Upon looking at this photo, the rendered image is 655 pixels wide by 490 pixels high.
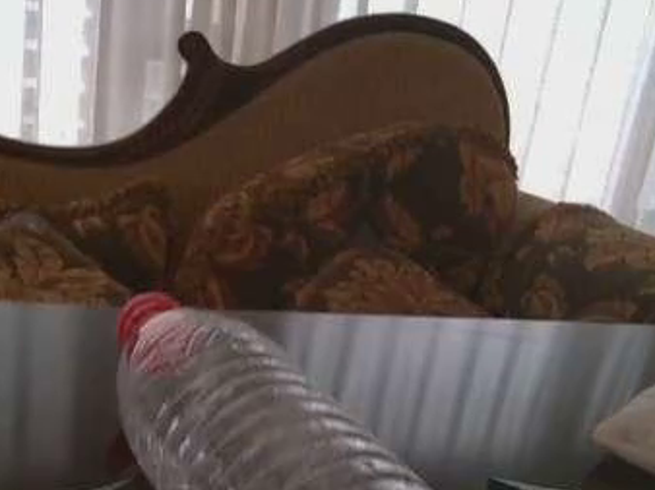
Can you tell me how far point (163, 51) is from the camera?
218.4cm

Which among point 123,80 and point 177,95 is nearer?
point 177,95

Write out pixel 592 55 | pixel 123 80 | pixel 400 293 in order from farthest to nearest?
pixel 592 55, pixel 123 80, pixel 400 293

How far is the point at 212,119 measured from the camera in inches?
65.64

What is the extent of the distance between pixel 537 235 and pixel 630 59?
144.8cm

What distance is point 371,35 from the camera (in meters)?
1.733

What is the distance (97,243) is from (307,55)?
25.08 inches

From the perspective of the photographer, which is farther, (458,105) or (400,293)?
(458,105)

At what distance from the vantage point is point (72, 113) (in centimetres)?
212.2

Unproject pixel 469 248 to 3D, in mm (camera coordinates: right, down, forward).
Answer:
(289, 11, 1599)

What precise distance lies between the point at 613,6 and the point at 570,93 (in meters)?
0.304

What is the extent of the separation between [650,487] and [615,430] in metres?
0.028

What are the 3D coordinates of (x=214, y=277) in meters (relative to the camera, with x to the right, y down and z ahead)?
(-0.215, 0.063, 1.431)

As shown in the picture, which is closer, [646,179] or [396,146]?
[396,146]

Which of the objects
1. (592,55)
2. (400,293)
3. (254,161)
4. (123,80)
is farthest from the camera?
(592,55)

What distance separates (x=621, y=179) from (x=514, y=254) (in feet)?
4.878

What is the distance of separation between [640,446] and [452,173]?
4.170 feet

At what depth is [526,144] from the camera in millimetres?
2671

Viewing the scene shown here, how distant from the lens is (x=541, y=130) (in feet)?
8.867

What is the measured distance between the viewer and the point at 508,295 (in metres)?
1.576

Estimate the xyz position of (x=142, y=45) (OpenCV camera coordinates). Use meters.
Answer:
(-0.520, -0.555, 2.162)

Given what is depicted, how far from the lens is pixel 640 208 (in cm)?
296.2

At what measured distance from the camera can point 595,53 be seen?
2698mm
